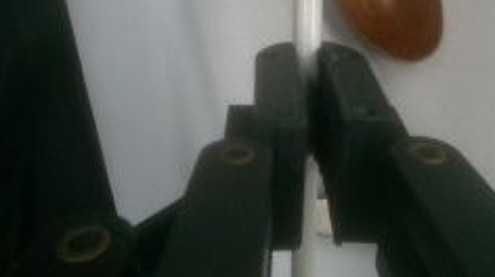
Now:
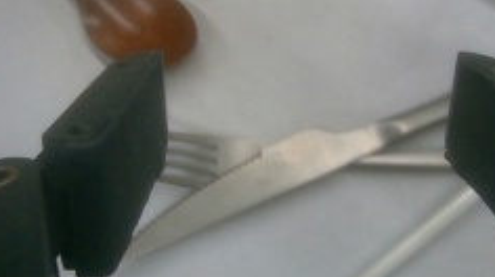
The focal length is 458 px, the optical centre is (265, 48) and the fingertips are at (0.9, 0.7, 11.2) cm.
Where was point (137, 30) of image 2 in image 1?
[392, 7]
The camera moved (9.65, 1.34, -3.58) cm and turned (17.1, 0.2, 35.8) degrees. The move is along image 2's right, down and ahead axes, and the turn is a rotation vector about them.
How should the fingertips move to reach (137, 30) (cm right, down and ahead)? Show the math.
In image 1: (392, 7)
Lens distortion: small
Without the rotation = (392, 7) rotated by (-17.1, -0.2, -35.8) degrees = (383, 70)
Shift in x = 383 − 137 = 246 px
Pixels from centre = 383 − 265 = 118 px
Depth = (focal length × move right − pixels from centre × move ahead) ÷ shift = (458 × 9.65 − 118 × (-3.58)) ÷ 246 = (4419.7 − (-422.44)) ÷ 246 = 4842.14 ÷ 246 = 19.7 cm
Right of the camera = (x − centre x) × depth ÷ focal length = (137 − 265) × 19.7 ÷ 458 = -5.5 cm
Down from the camera = (y − centre y) × depth ÷ focal length = (30 − 48) × 19.7 ÷ 458 = -0.8 cm
From the fingertips = (right, down, depth) − fingertips = (-5.5, -0.8, 19.7) − (0.9, 0.7, 11.2) = (-6.4, -1.5, 8.5) cm
Between the fingers? no
